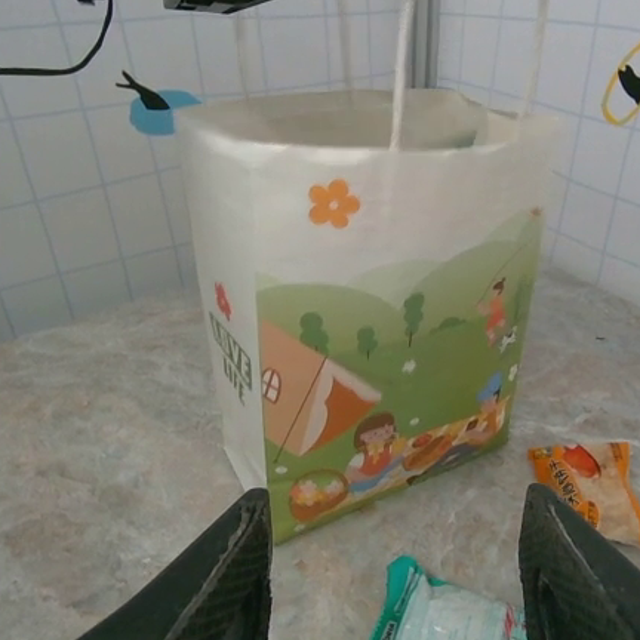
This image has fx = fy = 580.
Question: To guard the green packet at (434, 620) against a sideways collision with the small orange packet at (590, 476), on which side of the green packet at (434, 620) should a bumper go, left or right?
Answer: right

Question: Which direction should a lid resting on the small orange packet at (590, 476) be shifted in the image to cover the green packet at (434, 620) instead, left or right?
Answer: left

